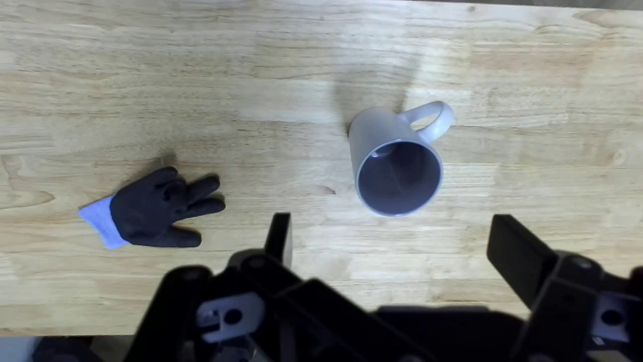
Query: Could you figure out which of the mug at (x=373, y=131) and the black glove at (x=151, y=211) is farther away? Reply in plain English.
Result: Checking the mug at (x=373, y=131) against the black glove at (x=151, y=211), the farther from the camera turns out to be the black glove.
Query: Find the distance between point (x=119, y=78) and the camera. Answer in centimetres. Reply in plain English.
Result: Measured from the camera, point (x=119, y=78) is 41.9 centimetres away.
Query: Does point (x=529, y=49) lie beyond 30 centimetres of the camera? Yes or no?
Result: Yes
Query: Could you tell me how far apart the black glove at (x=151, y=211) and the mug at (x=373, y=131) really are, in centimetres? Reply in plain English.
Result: In the real scene, the black glove at (x=151, y=211) and the mug at (x=373, y=131) are separated by 30.9 centimetres, point to point.
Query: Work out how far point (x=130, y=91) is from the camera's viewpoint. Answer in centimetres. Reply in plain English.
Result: The range from the camera to point (x=130, y=91) is 42.6 centimetres.
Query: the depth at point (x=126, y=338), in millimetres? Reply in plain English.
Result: Along the camera's viewing axis, point (x=126, y=338) is 1724 millimetres out.
